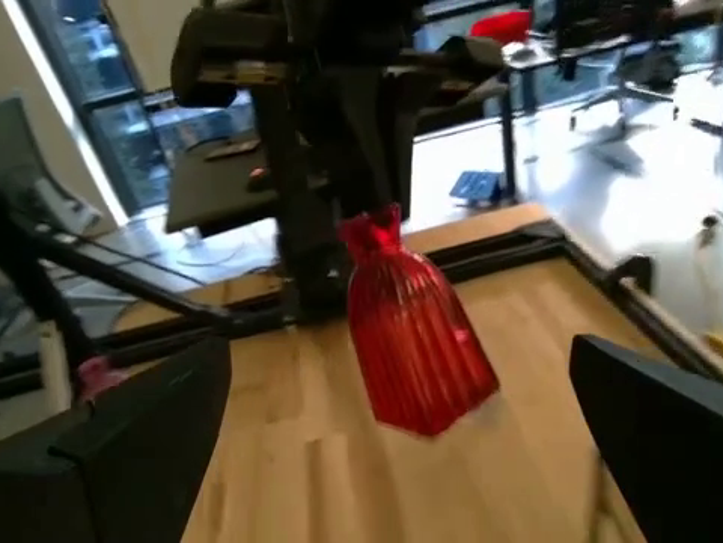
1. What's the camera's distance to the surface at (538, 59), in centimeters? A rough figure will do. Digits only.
214
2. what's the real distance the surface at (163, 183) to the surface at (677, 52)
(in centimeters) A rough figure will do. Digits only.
378
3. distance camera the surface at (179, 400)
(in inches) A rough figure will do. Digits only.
3
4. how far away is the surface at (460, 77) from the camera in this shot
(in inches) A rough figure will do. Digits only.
11
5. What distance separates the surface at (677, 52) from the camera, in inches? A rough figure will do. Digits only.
130
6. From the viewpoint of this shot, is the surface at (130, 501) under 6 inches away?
yes
